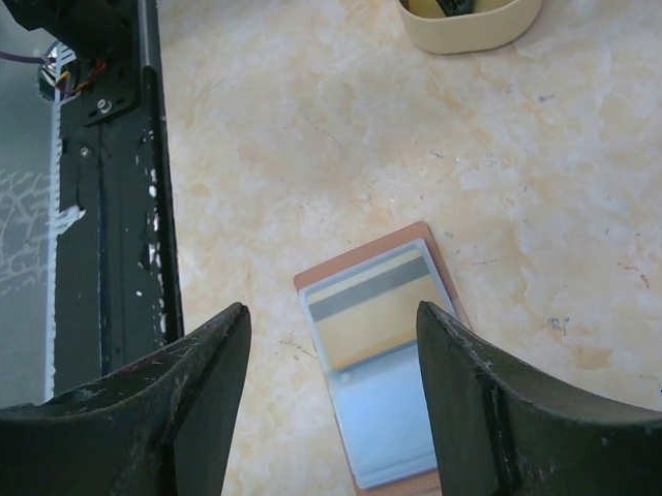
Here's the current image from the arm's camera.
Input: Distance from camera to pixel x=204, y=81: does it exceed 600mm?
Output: no
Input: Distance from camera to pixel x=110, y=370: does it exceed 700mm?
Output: no
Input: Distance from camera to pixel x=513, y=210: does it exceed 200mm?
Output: yes
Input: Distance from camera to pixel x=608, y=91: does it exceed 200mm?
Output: yes
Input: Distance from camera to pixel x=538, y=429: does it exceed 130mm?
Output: no
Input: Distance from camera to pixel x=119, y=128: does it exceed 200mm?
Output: yes
